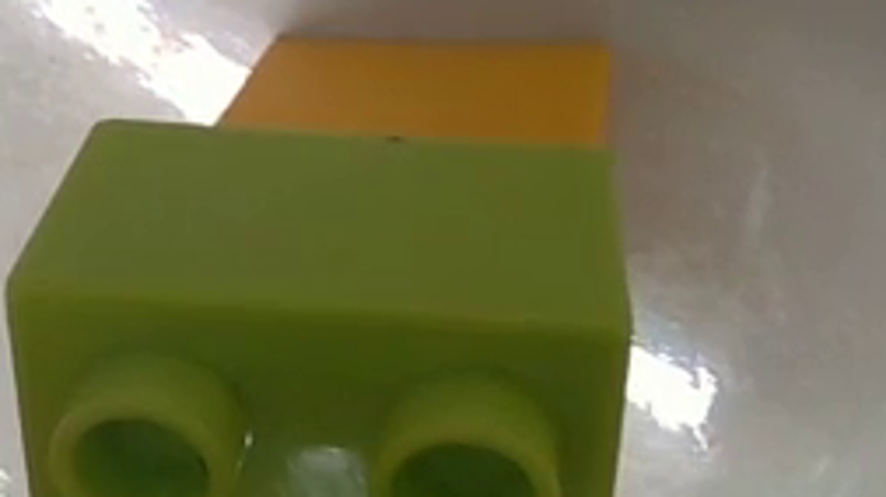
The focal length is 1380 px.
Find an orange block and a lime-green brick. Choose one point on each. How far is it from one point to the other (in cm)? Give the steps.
Orange block: at (516, 92), depth ≈ 11.4 cm
Lime-green brick: at (320, 369), depth ≈ 6.9 cm
Gap in the image plane ≈ 2.2 cm
Depth gap = 11.4 - 6.9 = 4.5 cm
Straight-line distance = √(gap in the image plane² + depth gap²) = √(2.2² + 4.5²) = 5.0 cm
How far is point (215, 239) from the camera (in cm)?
7.3
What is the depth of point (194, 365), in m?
0.070
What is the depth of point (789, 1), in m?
0.115
